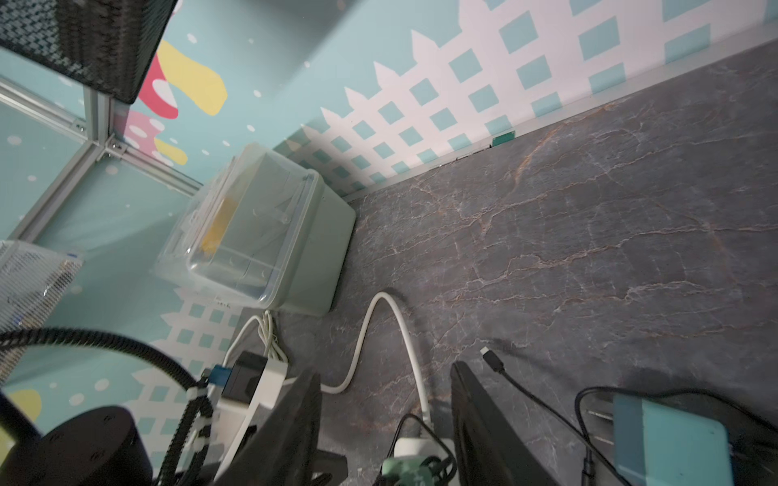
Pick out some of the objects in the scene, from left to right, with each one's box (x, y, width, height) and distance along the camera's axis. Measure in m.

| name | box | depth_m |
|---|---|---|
| white power strip | [393, 437, 67, 49] | 0.250 |
| black USB cable | [481, 347, 151, 139] | 0.254 |
| teal power adapter | [613, 394, 120, 92] | 0.157 |

